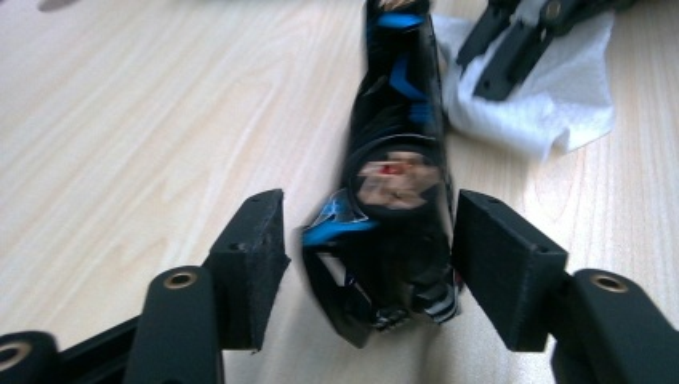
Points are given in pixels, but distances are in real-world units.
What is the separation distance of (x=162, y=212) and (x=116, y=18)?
23.6cm

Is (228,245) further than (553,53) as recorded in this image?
No

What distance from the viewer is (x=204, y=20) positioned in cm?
28.0

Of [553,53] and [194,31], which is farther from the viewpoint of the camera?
[194,31]

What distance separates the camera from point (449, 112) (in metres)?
0.162

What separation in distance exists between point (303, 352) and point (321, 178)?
8.1cm

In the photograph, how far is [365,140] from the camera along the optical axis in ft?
0.312

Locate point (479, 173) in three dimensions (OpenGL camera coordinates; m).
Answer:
(0.065, 0.009, -0.162)

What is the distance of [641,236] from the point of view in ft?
0.441

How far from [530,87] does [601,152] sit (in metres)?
0.045

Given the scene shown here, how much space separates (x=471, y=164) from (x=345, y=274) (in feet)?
0.348

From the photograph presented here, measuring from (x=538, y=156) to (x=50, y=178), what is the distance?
26.2 cm

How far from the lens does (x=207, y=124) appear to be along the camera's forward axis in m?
0.210

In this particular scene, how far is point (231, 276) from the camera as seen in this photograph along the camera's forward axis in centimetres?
7.1

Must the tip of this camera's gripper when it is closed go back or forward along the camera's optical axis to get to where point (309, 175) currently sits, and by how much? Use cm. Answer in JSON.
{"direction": "forward", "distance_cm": 6.3}

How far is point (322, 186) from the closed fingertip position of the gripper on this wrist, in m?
0.061

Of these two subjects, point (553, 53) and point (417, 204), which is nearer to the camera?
point (417, 204)

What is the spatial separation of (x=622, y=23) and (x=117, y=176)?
307 mm

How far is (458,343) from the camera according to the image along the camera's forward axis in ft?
0.406

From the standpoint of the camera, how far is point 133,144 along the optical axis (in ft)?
0.688

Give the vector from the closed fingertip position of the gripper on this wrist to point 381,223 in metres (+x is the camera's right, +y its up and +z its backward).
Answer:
(0.000, 0.000, 0.033)

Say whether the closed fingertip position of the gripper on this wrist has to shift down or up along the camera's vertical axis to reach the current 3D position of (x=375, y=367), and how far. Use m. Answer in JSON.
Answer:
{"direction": "down", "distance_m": 0.055}

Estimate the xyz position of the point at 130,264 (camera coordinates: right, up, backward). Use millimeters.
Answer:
(-99, -34, -163)

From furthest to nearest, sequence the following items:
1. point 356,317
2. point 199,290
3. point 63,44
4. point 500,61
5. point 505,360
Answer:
point 63,44 → point 500,61 → point 505,360 → point 356,317 → point 199,290

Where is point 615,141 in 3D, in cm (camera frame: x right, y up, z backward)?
(12.8, 2.4, -16.0)

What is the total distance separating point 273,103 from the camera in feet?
0.693

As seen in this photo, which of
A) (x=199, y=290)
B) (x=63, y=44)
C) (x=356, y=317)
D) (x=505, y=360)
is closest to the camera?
(x=199, y=290)
